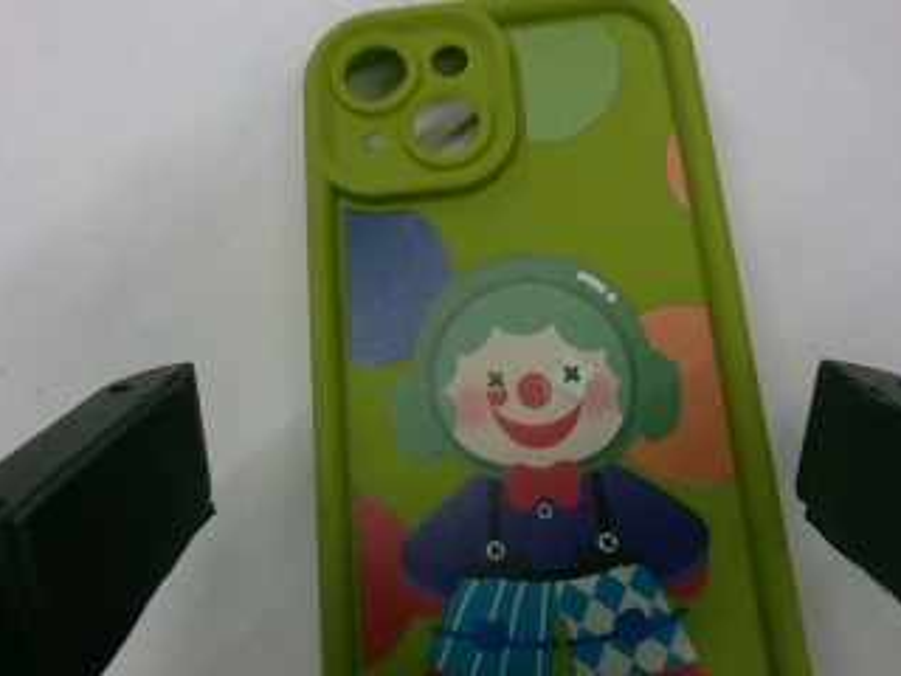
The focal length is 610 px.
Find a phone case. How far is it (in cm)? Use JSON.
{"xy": [550, 528], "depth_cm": 10.4}
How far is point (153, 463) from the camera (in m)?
0.074
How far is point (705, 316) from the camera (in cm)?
11.1
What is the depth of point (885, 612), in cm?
10.5
